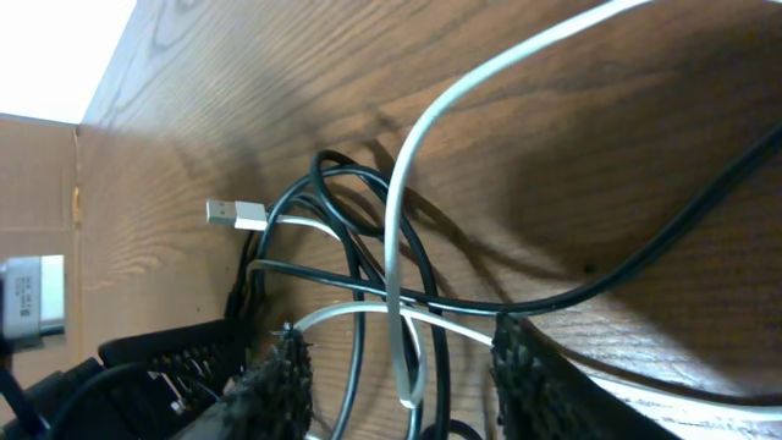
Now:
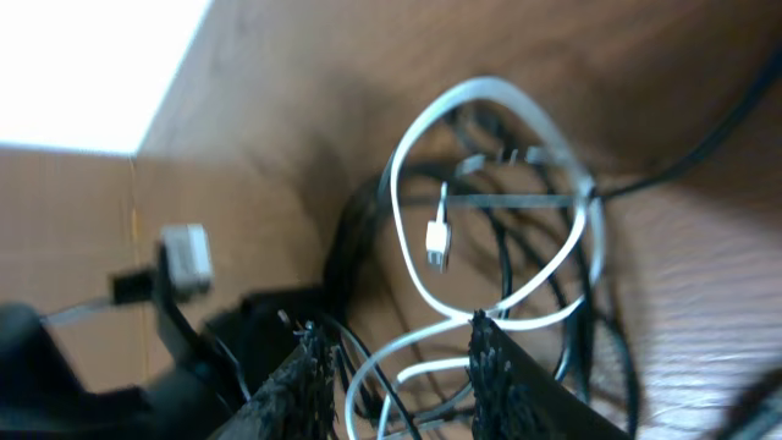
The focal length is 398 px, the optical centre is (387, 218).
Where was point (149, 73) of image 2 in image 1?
[91, 42]
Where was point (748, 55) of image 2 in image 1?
[710, 160]
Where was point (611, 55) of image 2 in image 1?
[554, 123]
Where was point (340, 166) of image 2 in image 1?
[263, 189]
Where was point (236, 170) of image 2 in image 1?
[167, 168]
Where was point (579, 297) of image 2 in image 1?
hidden
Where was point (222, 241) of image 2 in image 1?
[151, 242]
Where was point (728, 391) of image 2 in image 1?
out of view
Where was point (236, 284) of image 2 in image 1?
[161, 292]
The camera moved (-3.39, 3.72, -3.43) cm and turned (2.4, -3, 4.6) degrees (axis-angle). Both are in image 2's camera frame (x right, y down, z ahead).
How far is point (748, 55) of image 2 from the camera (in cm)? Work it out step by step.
Match in image 1: (710, 160)
Lens distortion: small
Without the rotation = (710, 160) rotated by (-2.4, 3, -4.6) degrees = (738, 147)
Disparity in y = 147 − 55 = 92 px
Pixels from centre = 147 − 218 = -71 px
Depth = (focal length × move down − pixels from centre × move ahead) ÷ disparity = (398 × 3.72 − (-71) × (-3.43)) ÷ 92 = (1480.56 − 243.53) ÷ 92 = 1237.03 ÷ 92 = 13.4 cm
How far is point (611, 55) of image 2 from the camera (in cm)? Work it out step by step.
Match in image 1: (554, 123)
Lens distortion: small
Without the rotation = (554, 123) rotated by (-2.4, 3, -4.6) degrees = (570, 124)
Disparity in y = 124 − 55 = 69 px
Pixels from centre = 124 − 218 = -94 px
Depth = (focal length × move down − pixels from centre × move ahead) ÷ disparity = (398 × 3.72 − (-94) × (-3.43)) ÷ 69 = (1480.56 − 322.42) ÷ 69 = 1158.14 ÷ 69 = 16.8 cm
